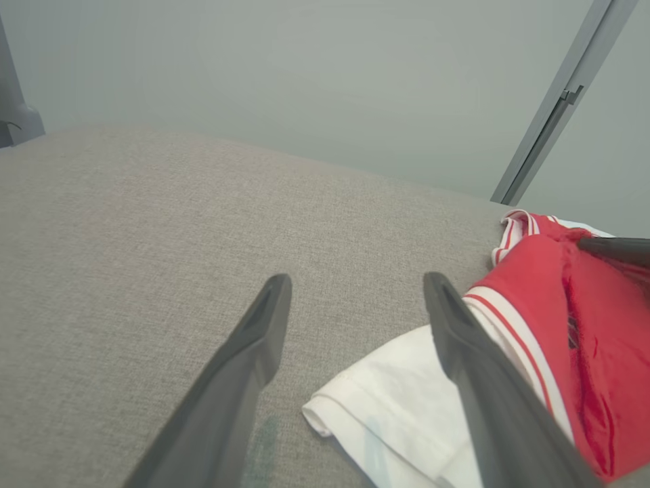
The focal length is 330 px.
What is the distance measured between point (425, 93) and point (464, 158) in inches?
6.12

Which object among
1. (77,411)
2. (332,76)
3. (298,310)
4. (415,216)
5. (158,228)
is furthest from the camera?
(332,76)

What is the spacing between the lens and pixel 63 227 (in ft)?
0.781

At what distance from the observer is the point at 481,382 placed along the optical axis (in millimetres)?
64

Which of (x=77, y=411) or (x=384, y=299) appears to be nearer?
(x=77, y=411)

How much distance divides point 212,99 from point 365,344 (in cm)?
61.6

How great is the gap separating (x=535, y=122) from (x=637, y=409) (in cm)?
61.1

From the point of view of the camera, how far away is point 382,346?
0.571 ft

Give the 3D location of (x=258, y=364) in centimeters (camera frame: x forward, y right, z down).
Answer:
(7.5, -1.5, 2.7)

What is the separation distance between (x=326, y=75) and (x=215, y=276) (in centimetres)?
51.2

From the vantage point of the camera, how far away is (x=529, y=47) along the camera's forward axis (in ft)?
1.763

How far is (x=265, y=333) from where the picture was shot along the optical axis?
0.080 m

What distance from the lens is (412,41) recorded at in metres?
0.559

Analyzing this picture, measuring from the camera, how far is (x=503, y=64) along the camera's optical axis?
1.830 ft

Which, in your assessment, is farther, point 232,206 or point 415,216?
point 415,216

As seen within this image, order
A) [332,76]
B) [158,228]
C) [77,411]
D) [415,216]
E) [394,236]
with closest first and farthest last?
1. [77,411]
2. [158,228]
3. [394,236]
4. [415,216]
5. [332,76]

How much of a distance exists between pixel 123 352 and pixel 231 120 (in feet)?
1.932

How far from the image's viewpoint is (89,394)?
0.153 m

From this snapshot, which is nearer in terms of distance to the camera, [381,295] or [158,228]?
[381,295]

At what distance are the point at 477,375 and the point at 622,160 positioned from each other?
2.754 ft

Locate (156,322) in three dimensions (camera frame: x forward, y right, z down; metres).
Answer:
(0.185, -0.089, 0.042)

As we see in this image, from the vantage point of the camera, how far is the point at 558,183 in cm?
67.8

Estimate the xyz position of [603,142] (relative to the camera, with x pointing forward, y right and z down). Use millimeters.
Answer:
(613, 564, -208)
